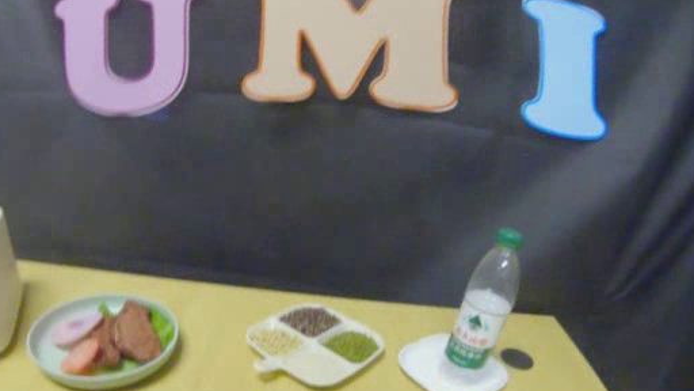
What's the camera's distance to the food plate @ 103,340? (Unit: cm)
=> 46.5 cm
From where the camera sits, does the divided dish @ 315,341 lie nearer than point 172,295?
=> yes
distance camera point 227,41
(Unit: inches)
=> 25.1 in
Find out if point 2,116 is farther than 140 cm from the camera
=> no
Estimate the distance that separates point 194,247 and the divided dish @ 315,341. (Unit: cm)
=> 30.8 cm
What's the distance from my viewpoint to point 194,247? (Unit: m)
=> 0.728 m
